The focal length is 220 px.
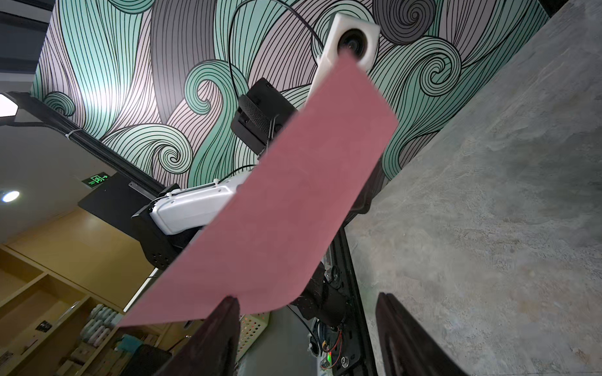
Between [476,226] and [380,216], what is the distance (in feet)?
0.783

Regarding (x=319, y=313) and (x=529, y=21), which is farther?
(x=529, y=21)

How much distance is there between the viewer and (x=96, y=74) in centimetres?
60.7

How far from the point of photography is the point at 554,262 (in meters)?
0.242

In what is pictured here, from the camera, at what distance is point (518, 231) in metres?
0.288

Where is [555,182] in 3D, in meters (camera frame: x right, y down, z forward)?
(0.337, -0.006, 0.284)

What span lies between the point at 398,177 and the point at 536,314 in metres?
0.402

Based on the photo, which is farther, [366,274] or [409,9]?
[409,9]

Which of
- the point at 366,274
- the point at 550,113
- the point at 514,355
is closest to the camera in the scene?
the point at 514,355

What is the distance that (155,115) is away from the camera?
0.644 meters

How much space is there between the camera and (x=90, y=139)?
662 mm

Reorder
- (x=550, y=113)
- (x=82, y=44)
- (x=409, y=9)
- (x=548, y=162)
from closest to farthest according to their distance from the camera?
(x=548, y=162) → (x=550, y=113) → (x=409, y=9) → (x=82, y=44)

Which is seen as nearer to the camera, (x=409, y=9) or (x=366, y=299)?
(x=366, y=299)

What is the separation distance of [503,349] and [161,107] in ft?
2.730

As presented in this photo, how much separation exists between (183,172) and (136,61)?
30.4 centimetres

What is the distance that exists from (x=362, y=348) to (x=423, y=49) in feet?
2.140

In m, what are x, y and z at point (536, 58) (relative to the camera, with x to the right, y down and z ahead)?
(0.478, -0.245, 0.431)

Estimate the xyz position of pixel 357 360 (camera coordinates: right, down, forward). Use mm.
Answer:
(94, 267, 368)

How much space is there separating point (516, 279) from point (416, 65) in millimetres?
511

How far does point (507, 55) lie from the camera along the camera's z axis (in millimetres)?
552

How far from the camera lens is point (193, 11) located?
21.36 inches

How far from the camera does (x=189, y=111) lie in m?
0.637

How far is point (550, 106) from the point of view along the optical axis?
0.351 metres
